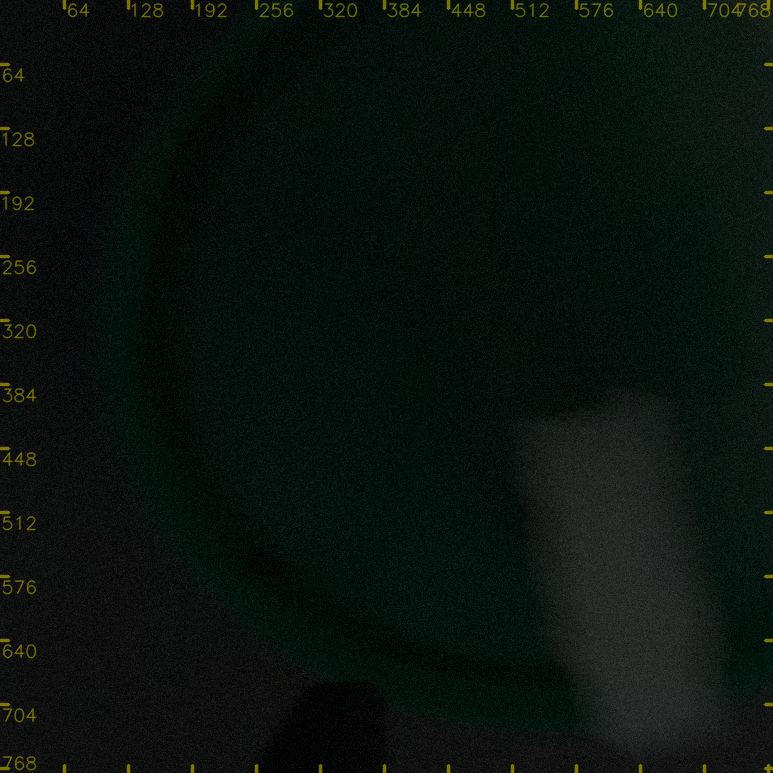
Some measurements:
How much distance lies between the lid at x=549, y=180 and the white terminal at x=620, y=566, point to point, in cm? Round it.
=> Somewhere around 4 cm.
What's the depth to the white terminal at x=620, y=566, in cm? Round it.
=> The camera is 16 cm from the white terminal at x=620, y=566.
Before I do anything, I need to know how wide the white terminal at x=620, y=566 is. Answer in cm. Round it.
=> About 2 cm, judging by the image.
